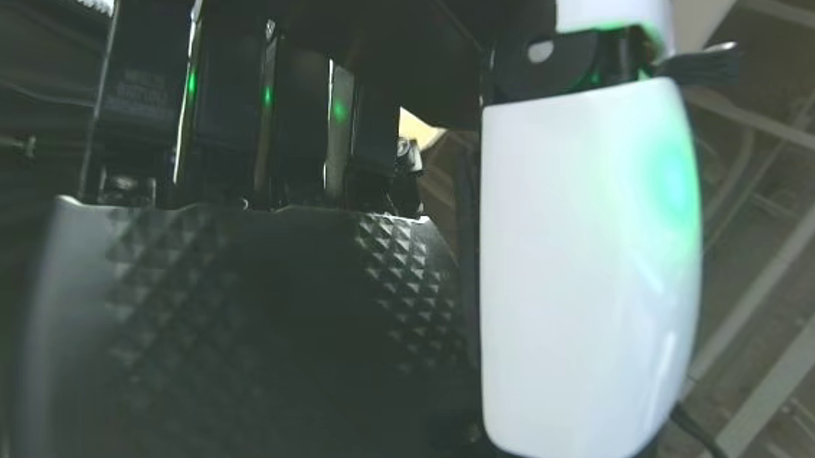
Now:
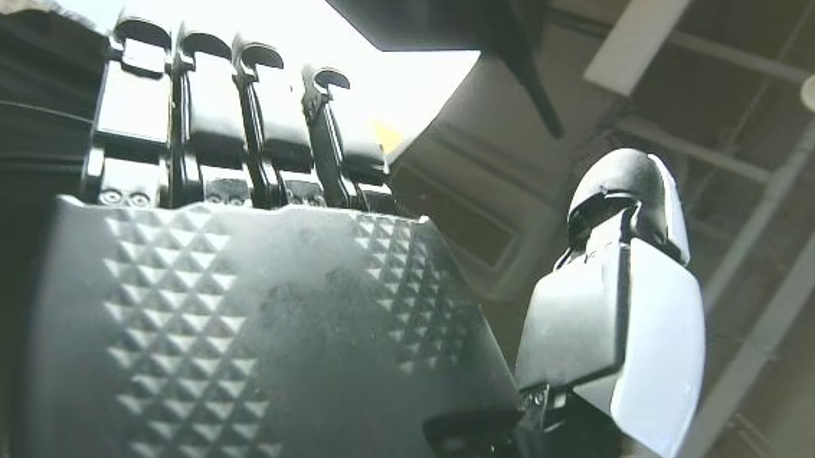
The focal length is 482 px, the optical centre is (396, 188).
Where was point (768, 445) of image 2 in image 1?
out of view
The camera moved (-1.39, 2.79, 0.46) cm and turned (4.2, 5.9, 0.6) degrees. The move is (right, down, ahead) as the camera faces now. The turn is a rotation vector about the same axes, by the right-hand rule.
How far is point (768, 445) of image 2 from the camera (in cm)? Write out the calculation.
In image 1: out of view, so can't triangulate
Depth: about 204.4 cm
